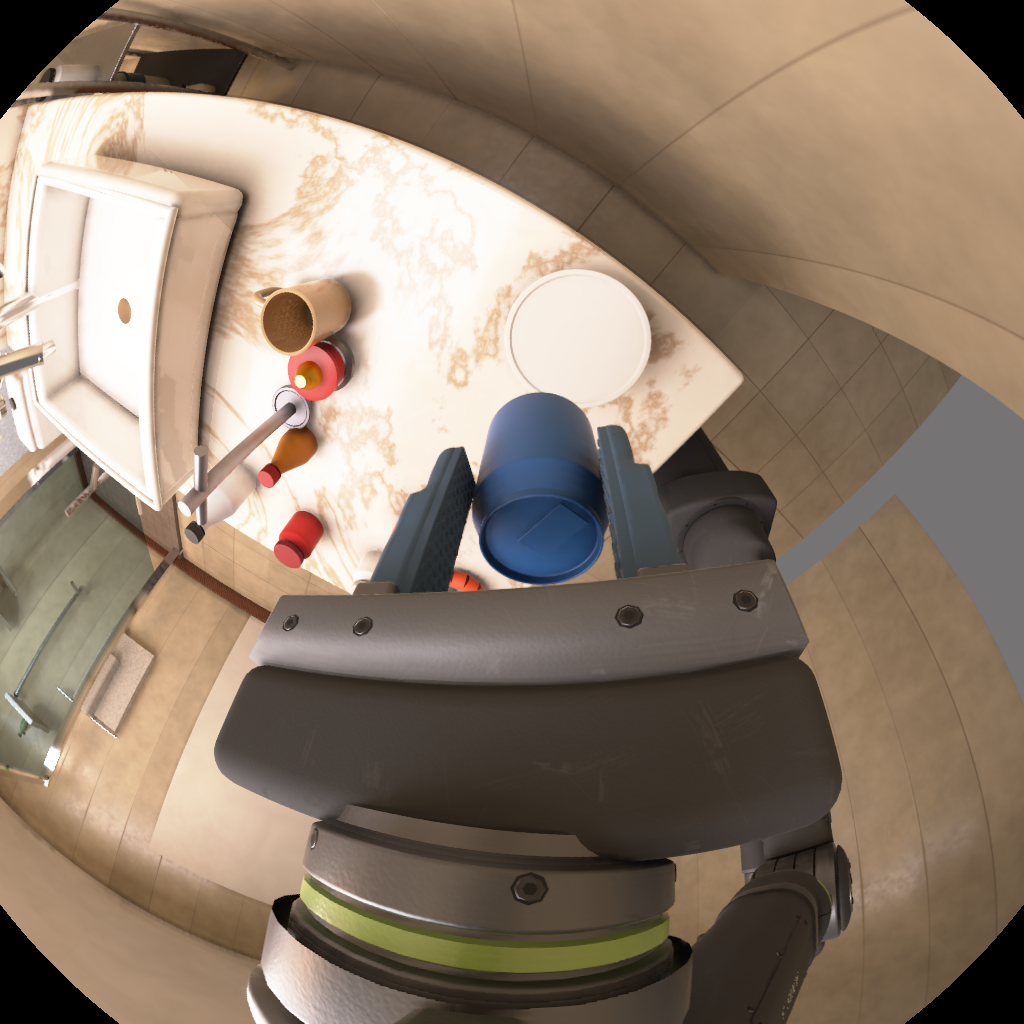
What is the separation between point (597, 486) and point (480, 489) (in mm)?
43

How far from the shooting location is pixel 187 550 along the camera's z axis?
231.1 centimetres

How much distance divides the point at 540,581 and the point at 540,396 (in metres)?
0.087

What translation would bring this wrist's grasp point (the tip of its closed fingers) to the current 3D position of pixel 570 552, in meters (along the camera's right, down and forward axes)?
(0.014, 0.037, -0.005)

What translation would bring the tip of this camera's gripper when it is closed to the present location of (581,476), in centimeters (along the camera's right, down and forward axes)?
(1.6, 0.9, -1.6)

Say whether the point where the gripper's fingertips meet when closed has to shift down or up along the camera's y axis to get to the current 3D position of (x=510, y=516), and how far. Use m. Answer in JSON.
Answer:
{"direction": "down", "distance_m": 0.023}

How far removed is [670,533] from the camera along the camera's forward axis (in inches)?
3.56

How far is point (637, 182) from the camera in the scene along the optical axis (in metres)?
0.723

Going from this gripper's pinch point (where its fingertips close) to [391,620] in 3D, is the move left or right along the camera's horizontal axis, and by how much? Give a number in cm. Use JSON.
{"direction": "left", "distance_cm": 3.2}

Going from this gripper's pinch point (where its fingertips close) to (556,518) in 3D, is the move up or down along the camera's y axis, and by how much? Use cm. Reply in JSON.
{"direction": "down", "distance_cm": 2.4}

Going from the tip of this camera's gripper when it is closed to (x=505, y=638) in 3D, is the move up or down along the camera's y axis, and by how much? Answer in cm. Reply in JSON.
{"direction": "down", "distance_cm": 4.3}

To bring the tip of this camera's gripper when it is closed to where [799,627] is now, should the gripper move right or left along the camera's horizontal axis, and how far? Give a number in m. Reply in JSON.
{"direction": "right", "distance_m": 0.038}

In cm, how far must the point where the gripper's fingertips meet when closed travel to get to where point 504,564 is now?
4.4

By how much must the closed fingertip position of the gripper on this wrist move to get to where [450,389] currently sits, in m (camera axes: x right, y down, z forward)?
(-0.084, -0.129, 0.305)

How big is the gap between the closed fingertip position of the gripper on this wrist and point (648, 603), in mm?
99

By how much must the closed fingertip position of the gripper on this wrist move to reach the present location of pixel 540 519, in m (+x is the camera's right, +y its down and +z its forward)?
(0.002, 0.024, -0.014)

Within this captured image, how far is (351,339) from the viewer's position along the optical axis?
422mm

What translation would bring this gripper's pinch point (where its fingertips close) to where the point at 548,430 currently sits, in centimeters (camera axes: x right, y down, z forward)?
(0.6, -1.1, 0.0)

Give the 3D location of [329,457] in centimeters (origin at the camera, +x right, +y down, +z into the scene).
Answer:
(-27.5, -8.2, 53.8)

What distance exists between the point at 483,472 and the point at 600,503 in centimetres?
4.7
